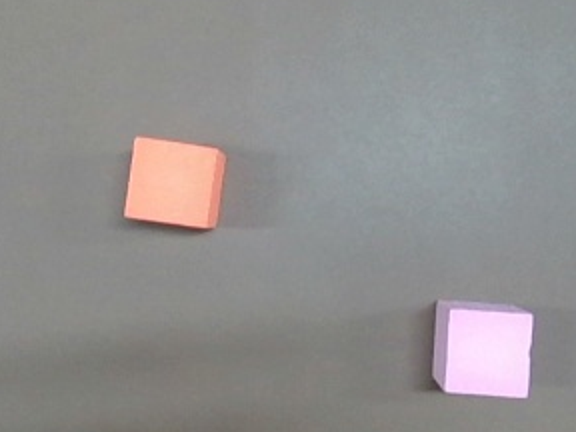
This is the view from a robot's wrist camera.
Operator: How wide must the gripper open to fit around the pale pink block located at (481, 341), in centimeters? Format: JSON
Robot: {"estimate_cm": 6.6}
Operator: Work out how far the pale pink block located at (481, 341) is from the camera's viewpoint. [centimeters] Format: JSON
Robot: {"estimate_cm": 55.6}
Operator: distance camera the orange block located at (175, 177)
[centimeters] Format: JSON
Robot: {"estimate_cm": 56.5}
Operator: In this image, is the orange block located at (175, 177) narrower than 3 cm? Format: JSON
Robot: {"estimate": false}
